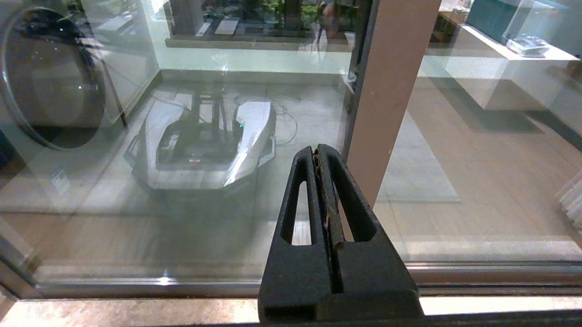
Operator: which one closer to camera, point (385, 26) or point (500, 290)?
Robot: point (385, 26)
Operator: What's the z-distance of the floor track seen at (477, 273) from the camera?
Robot: 0.938 m
Operator: Does the camera see point (369, 86) at a greater distance than point (167, 288)? (yes/no)
Robot: no
Operator: How far from the camera would you say point (199, 278) is?
Robot: 1.016 m
Operator: Depth of point (69, 301) from the viewer?
Robot: 0.953 m
